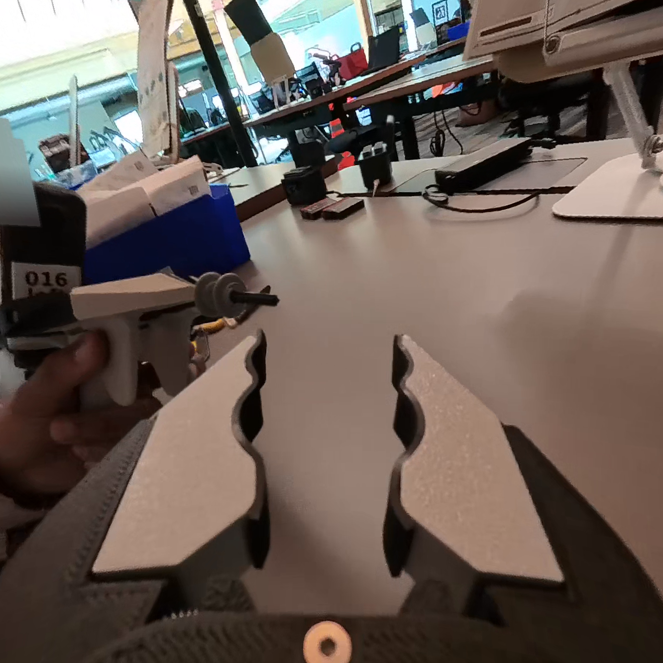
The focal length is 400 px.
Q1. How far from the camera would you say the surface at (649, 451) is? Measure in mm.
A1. ~179 mm

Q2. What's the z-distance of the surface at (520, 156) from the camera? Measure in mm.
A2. ~594 mm

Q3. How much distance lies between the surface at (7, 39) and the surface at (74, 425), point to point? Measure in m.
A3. ~6.970 m

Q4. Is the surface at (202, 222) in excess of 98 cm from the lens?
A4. no

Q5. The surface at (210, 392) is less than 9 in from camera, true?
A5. yes

